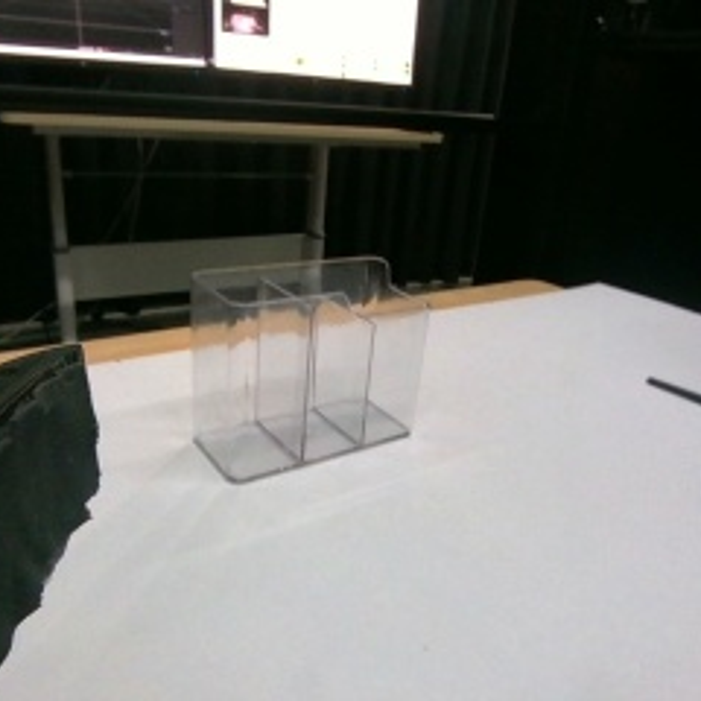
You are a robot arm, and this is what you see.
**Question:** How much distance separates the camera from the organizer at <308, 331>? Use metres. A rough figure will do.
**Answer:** 0.33

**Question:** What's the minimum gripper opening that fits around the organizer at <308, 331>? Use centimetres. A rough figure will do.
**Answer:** 13

